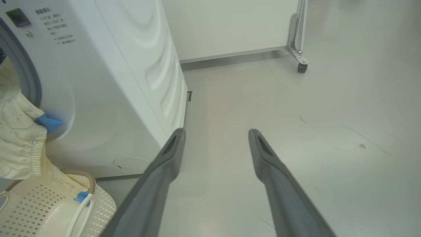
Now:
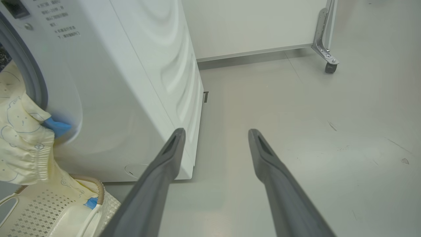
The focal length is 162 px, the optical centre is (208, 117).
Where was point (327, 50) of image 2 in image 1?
[300, 52]
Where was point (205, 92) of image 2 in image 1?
[189, 91]
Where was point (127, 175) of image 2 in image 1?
[116, 169]
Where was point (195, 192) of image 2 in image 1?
[180, 182]
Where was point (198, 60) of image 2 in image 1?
[181, 61]
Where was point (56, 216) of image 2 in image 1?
[46, 212]
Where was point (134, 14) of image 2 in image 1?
[121, 23]
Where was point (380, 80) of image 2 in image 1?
[344, 78]
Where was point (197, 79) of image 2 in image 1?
[181, 79]
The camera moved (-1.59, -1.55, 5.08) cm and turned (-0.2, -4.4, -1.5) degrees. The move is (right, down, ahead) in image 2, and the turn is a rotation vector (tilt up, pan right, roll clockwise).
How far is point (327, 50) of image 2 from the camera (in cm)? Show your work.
Match in image 1: (300, 52)
Lens distortion: small
Corrected for the turn = (300, 52) rotated by (0.2, 4.4, 1.5) degrees = (319, 51)
Parallax in x = 319 − 327 = -8 px, too small to triangulate
Estimated depth ≈ 78.0 cm
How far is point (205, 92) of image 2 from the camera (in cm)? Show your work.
Match in image 1: (189, 91)
Lens distortion: small
Corrected for the turn = (189, 91) rotated by (0.2, 4.4, 1.5) degrees = (202, 90)
Parallax in x = 202 − 205 = -3 px, too small to triangulate
Estimated depth ≈ 79.0 cm
